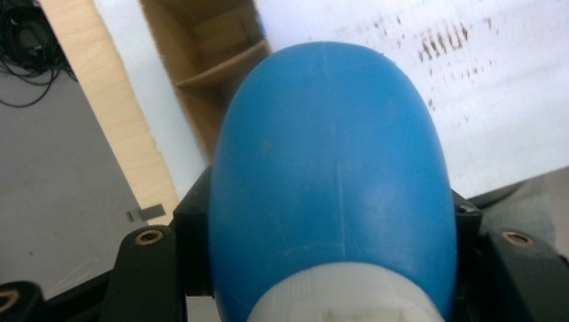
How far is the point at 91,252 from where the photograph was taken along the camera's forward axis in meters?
1.202

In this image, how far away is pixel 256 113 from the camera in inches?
2.85

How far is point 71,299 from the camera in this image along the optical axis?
6.6cm

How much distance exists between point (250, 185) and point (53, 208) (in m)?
1.462

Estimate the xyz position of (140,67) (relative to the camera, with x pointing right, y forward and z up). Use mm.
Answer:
(-218, 440, 142)

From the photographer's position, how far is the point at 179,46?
326 millimetres

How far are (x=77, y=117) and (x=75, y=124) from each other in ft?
0.089

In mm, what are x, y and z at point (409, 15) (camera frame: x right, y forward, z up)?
(178, 405, 204)

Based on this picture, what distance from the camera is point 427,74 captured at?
419 millimetres

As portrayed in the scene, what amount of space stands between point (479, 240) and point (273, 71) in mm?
69

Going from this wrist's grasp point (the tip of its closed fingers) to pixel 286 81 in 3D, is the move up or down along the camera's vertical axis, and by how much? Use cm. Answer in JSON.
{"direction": "up", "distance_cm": 2.7}

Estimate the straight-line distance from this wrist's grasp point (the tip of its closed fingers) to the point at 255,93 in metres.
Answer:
0.048

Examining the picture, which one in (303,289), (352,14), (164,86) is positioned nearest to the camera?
(303,289)

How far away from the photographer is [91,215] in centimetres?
117.2

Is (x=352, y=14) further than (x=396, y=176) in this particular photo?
Yes

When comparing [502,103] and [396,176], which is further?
[502,103]

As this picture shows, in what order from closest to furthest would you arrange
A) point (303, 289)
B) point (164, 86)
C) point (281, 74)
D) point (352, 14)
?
point (303, 289)
point (281, 74)
point (352, 14)
point (164, 86)

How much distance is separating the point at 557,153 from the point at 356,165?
1.771ft

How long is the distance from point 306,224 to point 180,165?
1.431 feet

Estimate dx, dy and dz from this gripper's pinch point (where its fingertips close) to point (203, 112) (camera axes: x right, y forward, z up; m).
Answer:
(-0.099, 0.208, 0.060)

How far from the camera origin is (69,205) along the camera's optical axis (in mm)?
1171

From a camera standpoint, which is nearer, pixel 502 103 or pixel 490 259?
pixel 490 259

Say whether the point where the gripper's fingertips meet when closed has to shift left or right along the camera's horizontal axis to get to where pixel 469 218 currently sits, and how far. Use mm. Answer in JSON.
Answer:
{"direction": "right", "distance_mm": 37}

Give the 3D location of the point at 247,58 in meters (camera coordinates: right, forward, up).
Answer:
(-0.034, 0.274, 0.097)

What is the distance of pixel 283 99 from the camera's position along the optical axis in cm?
7.2

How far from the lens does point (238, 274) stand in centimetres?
6.5
